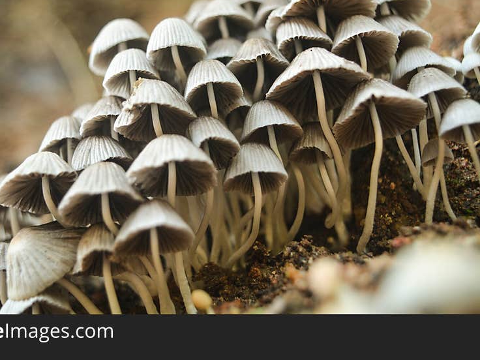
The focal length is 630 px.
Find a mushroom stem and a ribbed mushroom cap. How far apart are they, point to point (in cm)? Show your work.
Mushroom stem: at (372, 180), depth ≈ 7.8 cm
Ribbed mushroom cap: at (303, 84), depth ≈ 8.2 cm
Difference across the image ≈ 1.5 cm
Depth difference = 8.2 − 7.8 = 0.4 cm
Straight-line distance = √(difference across the image² + depth difference²) = √(1.5² + 0.4²) = 1.6 cm
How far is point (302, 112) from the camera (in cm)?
8.5
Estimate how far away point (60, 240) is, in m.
0.073
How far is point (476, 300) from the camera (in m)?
0.055
